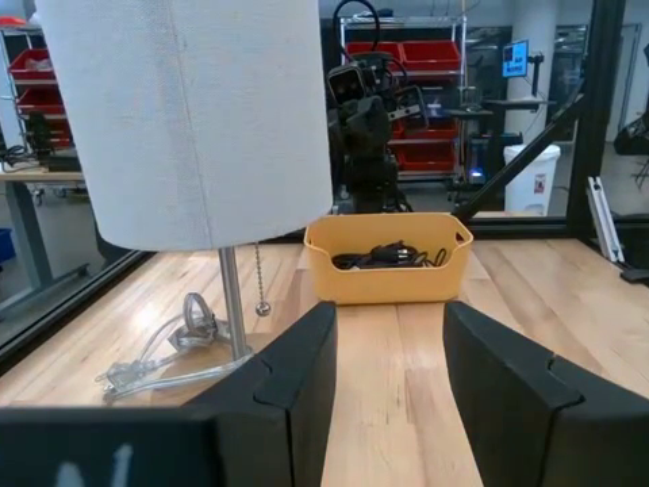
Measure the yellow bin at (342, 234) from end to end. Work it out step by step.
Real size ≈ 18.8 cm
Edge pixels: (310, 260), (468, 255)
Size in the image = sqrt((468 - 310)^2 + (260 - 255)^2) = 158 px
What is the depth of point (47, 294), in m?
2.652
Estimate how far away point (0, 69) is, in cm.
366.1
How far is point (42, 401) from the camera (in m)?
0.383
